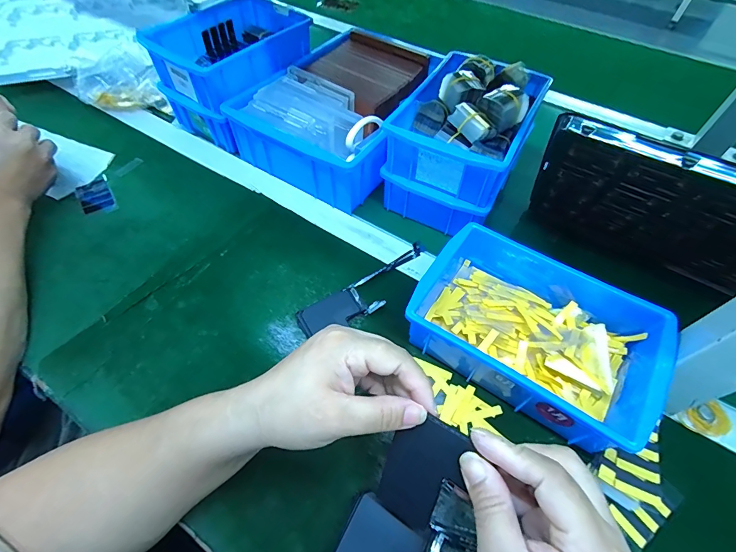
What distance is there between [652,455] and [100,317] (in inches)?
20.54

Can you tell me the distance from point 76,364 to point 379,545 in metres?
0.31

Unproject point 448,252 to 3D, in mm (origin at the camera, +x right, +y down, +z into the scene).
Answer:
(78, -23, 359)

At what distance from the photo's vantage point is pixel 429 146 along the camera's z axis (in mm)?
375

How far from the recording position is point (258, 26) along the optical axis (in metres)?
0.59

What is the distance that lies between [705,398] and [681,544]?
11.2cm

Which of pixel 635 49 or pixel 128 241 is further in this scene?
pixel 635 49

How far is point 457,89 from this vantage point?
1.321 feet

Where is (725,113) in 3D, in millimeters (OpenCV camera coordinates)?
(501, -228, 522)

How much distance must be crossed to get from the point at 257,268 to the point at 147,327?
12.2 cm

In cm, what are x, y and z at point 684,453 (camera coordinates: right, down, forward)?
(26.9, 15.1, 31.7)

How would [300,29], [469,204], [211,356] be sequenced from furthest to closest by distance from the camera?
[300,29], [469,204], [211,356]

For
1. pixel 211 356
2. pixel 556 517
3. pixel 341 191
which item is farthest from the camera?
pixel 341 191

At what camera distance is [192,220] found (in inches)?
17.97

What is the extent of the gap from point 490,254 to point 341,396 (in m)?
0.27

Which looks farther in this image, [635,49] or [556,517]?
[635,49]

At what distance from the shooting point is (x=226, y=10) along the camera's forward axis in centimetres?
55.3

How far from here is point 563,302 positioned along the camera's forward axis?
0.37 meters

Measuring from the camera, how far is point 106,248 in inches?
17.00

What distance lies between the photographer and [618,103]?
82.5 centimetres

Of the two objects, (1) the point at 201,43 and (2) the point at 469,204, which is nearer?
(2) the point at 469,204

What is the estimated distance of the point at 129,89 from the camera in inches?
23.60

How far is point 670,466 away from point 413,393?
0.26m
